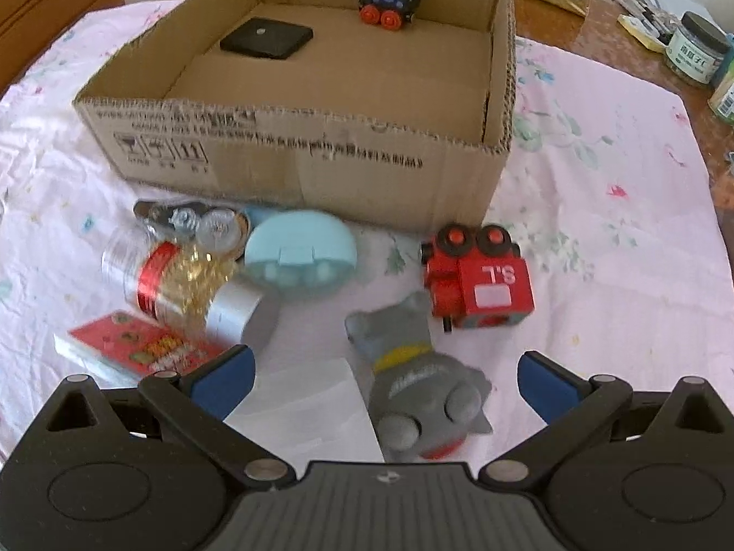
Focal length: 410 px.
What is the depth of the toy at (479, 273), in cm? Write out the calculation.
Physical size ≈ 5.2 cm
Edge pixels: (424, 280), (526, 268)
Size in the image = √((526 − 424)² + (280 − 268)²) = 103 px
Distance = focal length × physical size ÷ size in the image = 410 × 5.2 ÷ 103 = 20.7 cm
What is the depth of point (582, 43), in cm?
37.0
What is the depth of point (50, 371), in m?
0.17
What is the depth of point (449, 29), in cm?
33.1
